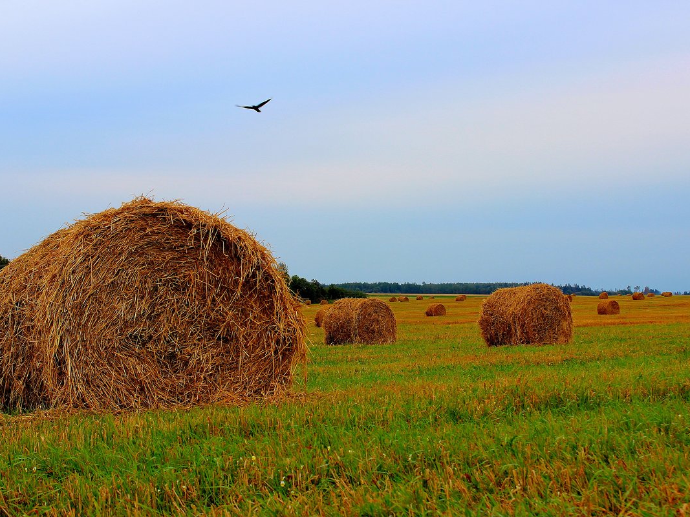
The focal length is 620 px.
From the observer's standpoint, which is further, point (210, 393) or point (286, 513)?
point (210, 393)

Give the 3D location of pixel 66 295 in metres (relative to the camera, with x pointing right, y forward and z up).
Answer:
(-3.73, 8.35, -0.50)

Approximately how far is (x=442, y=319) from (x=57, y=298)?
104 ft

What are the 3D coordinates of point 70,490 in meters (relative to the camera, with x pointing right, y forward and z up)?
(-1.86, 4.22, -1.57)

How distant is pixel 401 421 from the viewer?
5.71m

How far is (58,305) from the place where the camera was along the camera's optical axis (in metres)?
8.26

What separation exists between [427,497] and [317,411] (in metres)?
2.86

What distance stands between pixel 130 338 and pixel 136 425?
110 inches

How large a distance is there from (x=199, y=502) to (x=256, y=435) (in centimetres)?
159

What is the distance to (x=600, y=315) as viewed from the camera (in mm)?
39255

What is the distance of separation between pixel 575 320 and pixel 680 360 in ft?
74.2

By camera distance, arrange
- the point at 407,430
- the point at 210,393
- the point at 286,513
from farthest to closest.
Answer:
the point at 210,393, the point at 407,430, the point at 286,513

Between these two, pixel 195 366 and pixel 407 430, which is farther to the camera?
pixel 195 366

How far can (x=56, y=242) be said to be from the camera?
29.3 feet

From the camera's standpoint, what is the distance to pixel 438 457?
442cm

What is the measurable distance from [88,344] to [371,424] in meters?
4.58

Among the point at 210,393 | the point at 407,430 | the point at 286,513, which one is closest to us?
the point at 286,513

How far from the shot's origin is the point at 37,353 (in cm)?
840

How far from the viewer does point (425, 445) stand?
182 inches

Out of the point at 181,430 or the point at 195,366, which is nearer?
the point at 181,430

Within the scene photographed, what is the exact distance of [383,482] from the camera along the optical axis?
4.05 metres

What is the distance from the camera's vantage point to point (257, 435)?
5.53 m

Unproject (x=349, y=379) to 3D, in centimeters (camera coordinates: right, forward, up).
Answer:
(8, 1080, -211)
